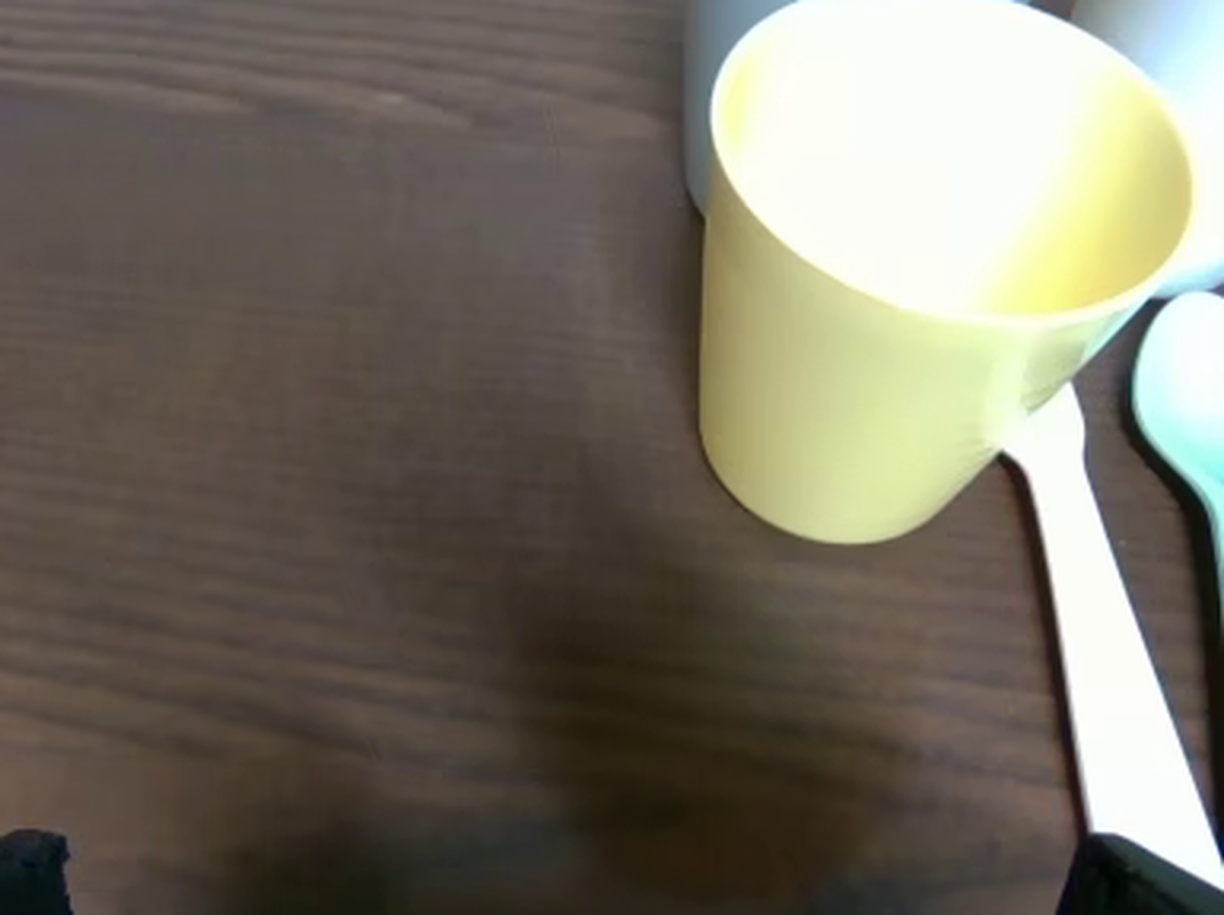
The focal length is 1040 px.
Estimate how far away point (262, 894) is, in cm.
18.0
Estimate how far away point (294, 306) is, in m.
0.248
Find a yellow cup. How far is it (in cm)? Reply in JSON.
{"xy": [926, 258], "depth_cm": 21.4}
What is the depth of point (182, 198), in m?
0.266
